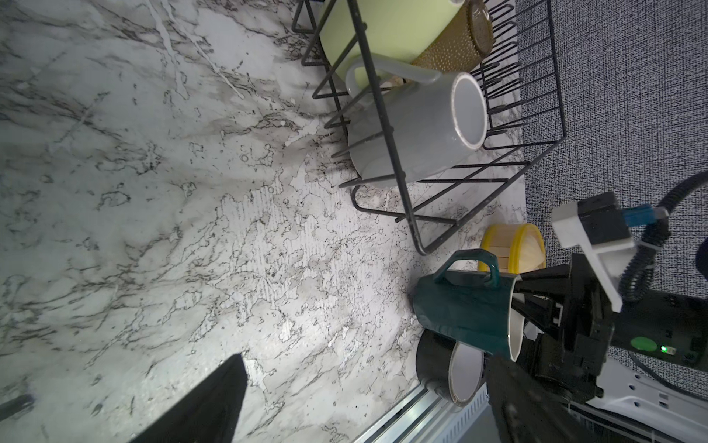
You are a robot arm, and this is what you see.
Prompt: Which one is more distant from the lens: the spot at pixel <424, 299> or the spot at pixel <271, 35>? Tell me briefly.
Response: Probably the spot at pixel <424, 299>.

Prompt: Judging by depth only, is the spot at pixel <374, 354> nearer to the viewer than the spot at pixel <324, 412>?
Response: No

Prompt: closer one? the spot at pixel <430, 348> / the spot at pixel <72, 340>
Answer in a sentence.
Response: The spot at pixel <72, 340> is closer.

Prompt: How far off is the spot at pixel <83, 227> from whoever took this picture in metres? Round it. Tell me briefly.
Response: Approximately 0.15 m.

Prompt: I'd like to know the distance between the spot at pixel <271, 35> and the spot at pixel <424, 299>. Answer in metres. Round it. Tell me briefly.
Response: Just about 0.31 m.

